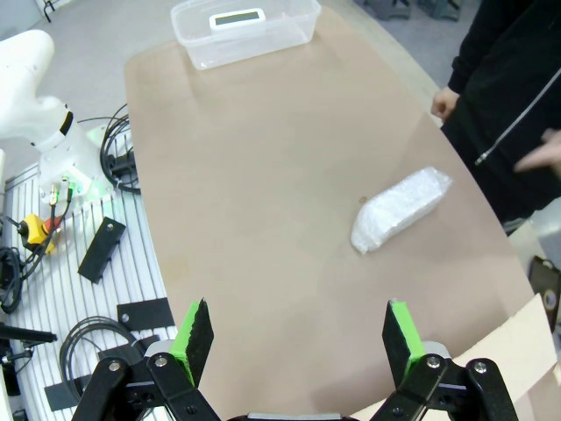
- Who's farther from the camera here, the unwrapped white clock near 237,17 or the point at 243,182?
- Between the point at 243,182 and the unwrapped white clock near 237,17, the one that lies farther from the camera is the unwrapped white clock near 237,17.
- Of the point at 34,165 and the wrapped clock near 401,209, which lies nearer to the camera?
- Comparing the point at 34,165 and the wrapped clock near 401,209, the smaller distance from the camera belongs to the wrapped clock near 401,209.
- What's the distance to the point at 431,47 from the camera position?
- The point at 431,47 is at a depth of 1.997 m.
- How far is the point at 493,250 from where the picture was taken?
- Measured from the camera, the point at 493,250 is 0.487 m away.
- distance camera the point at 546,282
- The camera is separated from the point at 546,282 by 1.303 m.
